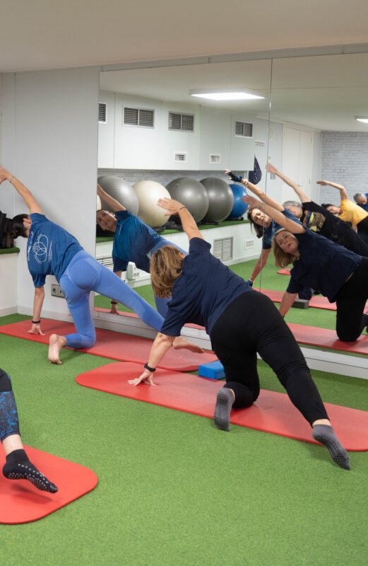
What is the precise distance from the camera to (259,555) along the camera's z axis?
209cm

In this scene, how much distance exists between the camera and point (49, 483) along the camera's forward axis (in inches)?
90.3

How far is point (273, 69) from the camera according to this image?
4066 millimetres

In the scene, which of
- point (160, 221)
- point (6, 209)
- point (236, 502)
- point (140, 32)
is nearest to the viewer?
point (236, 502)

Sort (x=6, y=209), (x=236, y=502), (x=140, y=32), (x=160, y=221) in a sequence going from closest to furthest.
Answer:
(x=236, y=502), (x=140, y=32), (x=160, y=221), (x=6, y=209)

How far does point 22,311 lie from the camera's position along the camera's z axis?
223 inches

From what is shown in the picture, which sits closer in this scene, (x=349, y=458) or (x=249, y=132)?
(x=349, y=458)

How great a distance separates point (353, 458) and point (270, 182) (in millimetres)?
2042

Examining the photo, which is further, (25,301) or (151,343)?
(25,301)

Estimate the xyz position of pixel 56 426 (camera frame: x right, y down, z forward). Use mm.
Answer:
(-676, 760, 3135)

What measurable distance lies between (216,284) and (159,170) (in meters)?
1.74

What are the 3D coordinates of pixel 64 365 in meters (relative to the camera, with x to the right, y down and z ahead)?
(-0.84, 0.58, 4.17)

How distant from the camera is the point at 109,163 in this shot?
483 centimetres

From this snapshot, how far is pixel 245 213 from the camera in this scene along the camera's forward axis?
4.31 meters

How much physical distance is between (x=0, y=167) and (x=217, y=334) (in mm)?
2857

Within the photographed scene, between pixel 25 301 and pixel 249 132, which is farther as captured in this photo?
pixel 25 301

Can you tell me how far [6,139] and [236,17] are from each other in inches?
116

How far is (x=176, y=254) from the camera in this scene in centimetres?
317

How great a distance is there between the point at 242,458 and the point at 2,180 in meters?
3.24

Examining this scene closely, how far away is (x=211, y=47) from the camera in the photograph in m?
4.02

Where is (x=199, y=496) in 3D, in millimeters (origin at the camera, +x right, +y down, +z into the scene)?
(65, 894, 2490)

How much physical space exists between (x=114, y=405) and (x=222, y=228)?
1.67m

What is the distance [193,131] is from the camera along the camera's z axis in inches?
174
